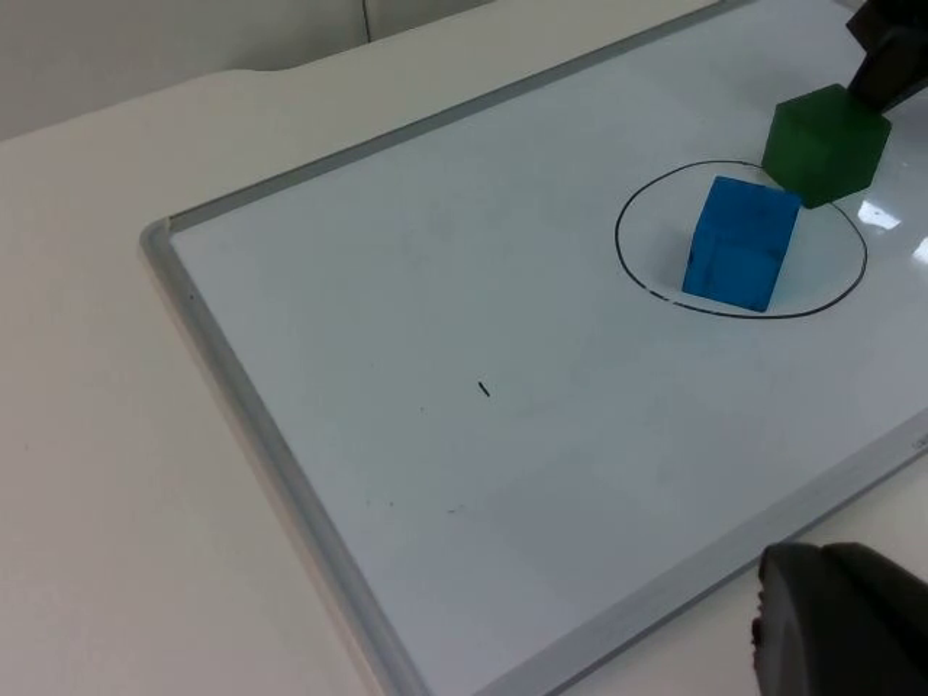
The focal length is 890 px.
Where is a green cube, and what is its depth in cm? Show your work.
Pixel: (827, 141)
Edge pixels: (776, 112), (870, 180)
Size in the image = √((870 − 776)² + (180 − 112)²) = 116 px
True size ≈ 7.6 cm
Depth = focal length × true size / size in the image = 890 × 7.6 / 116 = 58.3 cm
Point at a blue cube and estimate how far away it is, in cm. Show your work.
Pixel: (743, 235)
Edge pixels: (723, 302), (757, 185)
Size in the image = √((757 − 723)² + (302 − 185)²) = 122 px
True size ≈ 6.7 cm
Depth = focal length × true size / size in the image = 890 × 6.7 / 122 = 48.9 cm
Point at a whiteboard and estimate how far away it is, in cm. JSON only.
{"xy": [529, 453], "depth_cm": 45.6}
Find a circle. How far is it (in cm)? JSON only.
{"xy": [827, 260], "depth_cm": 53.6}
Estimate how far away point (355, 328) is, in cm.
52.0
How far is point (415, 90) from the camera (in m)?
0.68
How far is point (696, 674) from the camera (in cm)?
38.1
